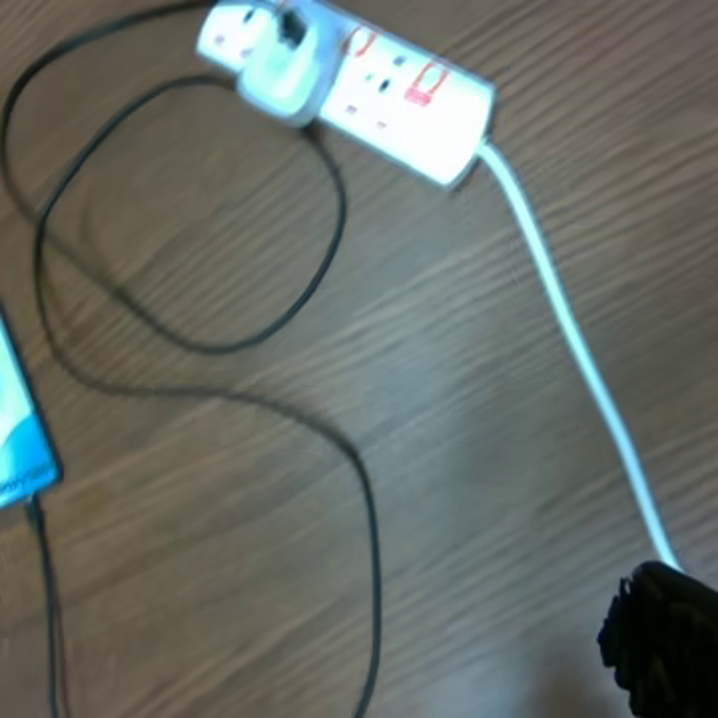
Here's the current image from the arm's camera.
| hand-cam up/down offset from the gripper's centerline to the white adapter seen at <405, 100> (inches) | up 1.9 |
